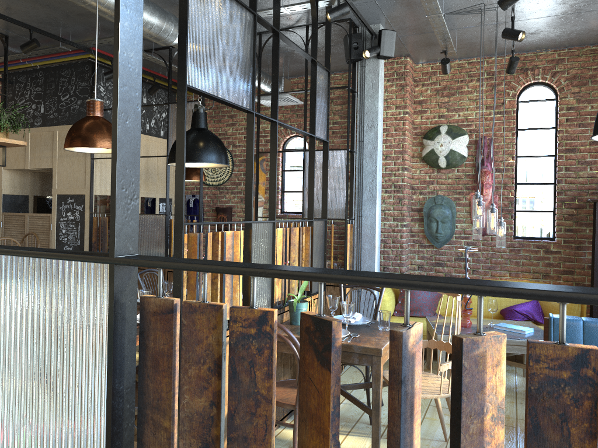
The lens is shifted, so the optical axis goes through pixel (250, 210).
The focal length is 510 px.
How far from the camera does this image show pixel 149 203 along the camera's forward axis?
24.2 ft

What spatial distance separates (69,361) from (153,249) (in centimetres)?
521

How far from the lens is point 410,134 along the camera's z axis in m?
6.20

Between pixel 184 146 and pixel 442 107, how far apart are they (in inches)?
182

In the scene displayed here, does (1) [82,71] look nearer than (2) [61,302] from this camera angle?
No

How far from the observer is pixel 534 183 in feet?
19.0

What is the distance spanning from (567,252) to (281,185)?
3.50 m

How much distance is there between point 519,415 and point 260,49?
3996 millimetres

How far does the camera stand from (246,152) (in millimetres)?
3119

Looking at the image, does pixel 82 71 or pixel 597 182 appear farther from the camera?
pixel 82 71

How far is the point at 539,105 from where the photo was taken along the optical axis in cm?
580

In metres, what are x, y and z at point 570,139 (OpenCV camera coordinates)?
(3.45, -0.77, 5.55)

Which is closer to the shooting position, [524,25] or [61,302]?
[61,302]

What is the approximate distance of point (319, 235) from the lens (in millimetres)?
4230

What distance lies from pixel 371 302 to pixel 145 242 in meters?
2.64

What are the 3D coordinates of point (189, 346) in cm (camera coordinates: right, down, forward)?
(-8, 18, 68)

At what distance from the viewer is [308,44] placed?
5057 millimetres

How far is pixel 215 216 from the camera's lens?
7568 mm

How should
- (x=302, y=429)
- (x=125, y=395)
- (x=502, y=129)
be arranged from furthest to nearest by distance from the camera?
1. (x=502, y=129)
2. (x=125, y=395)
3. (x=302, y=429)

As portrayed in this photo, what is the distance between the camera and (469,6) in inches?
178

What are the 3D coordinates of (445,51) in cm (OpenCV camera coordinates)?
(202, -165, 533)

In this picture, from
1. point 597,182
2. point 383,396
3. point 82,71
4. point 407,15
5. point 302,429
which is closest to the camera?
point 302,429

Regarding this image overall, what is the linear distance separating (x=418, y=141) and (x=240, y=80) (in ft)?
12.9
